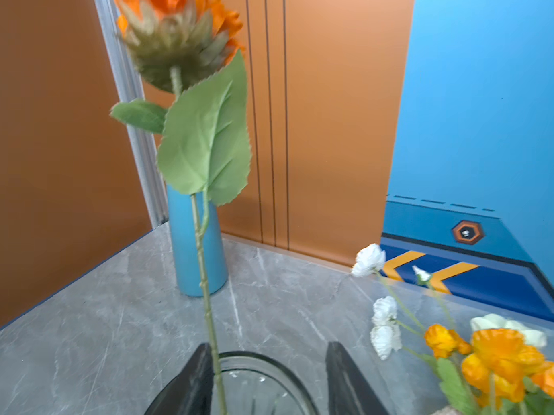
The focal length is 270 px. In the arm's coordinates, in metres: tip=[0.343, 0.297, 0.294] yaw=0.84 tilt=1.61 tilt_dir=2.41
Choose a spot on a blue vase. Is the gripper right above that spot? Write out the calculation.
Blue vase: pixel (180, 206)
Going straight down, the gripper lands: below the picture
Offset right in the picture: about -0.147 m
Offset up in the picture: about 0.334 m
Picture right, in the arm's axes = (cos(yaw), sin(yaw)) = (cos(0.84), sin(0.84)) = (0.667, 0.745)
Picture up, in the arm's axes = (-sin(yaw), cos(yaw)) = (-0.745, 0.667)
Move = offset right * picture right + offset up * picture up = -0.147 * (0.667, 0.745) + 0.334 * (-0.745, 0.667) = (-0.347, 0.113) m
Target = tip + move = (0.343, 0.297) + (-0.347, 0.113) = (-0.004, 0.410) m
Distance to move = sqrt((-0.347)^2 + 0.113^2) = 0.365 m
Lined up (within 0.02 m)? 0.365 >= 0.02, so no
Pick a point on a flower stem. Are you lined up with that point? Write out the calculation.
Flower stem: pixel (523, 407)
Going straight down, the gripper lands: below the picture
Offset right in the picture: about 0.245 m
Offset up in the picture: about 0.099 m
Picture right, in the arm's axes = (cos(yaw), sin(yaw)) = (cos(0.84), sin(0.84)) = (0.667, 0.745)
Picture up, in the arm's axes = (-sin(yaw), cos(yaw)) = (-0.745, 0.667)
Move = offset right * picture right + offset up * picture up = 0.245 * (0.667, 0.745) + 0.099 * (-0.745, 0.667) = (0.090, 0.249) m
Target = tip + move = (0.343, 0.297) + (0.090, 0.249) = (0.433, 0.546) m
Distance to move = sqrt(0.090^2 + 0.249^2) = 0.265 m
Lined up (within 0.02 m)? 0.265 >= 0.02, so no
